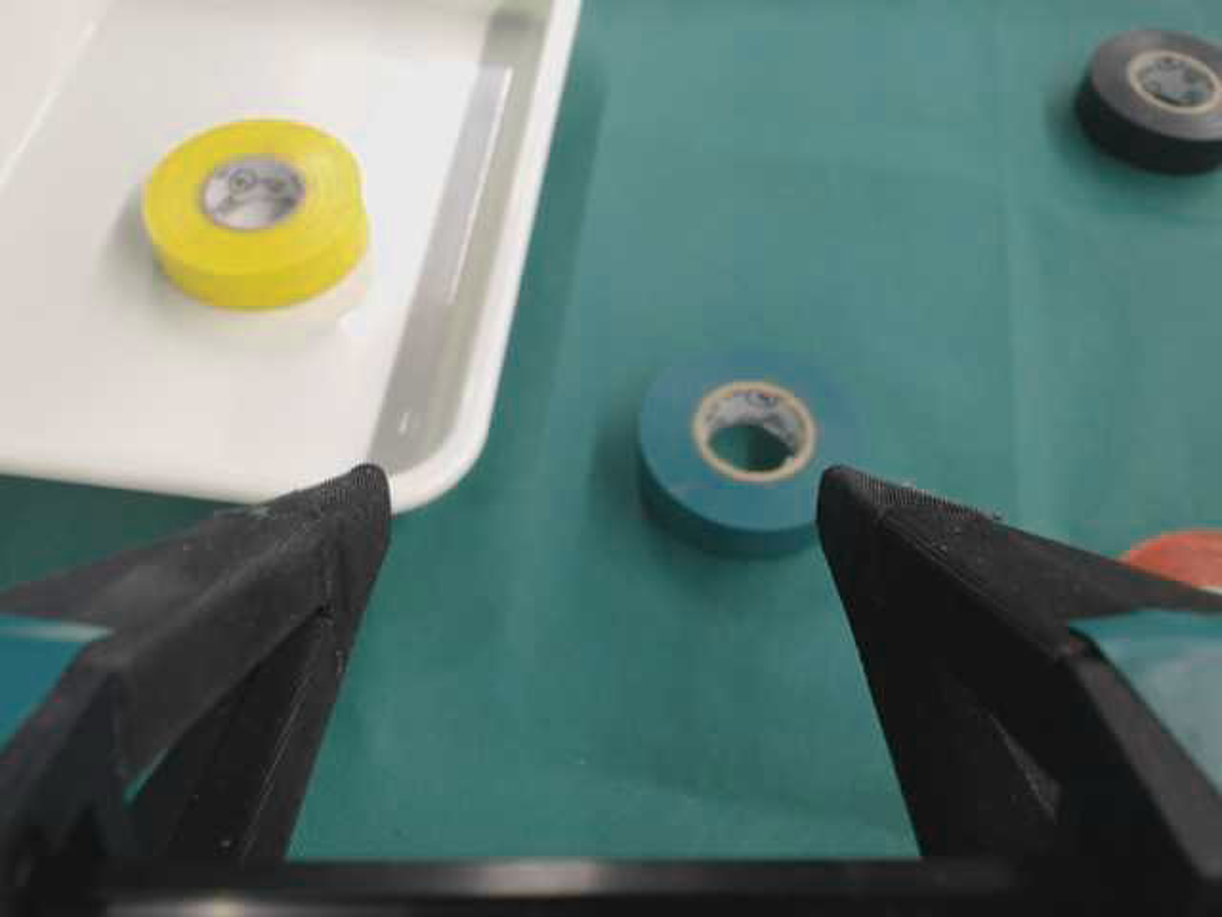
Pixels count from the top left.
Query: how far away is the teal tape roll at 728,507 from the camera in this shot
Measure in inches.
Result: 14.2in
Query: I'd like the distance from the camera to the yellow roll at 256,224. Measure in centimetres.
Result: 41.9cm
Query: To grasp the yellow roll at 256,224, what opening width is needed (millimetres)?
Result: 72mm
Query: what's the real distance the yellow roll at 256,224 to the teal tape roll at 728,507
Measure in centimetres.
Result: 19.1cm
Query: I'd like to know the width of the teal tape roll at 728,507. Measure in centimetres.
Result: 6.7cm
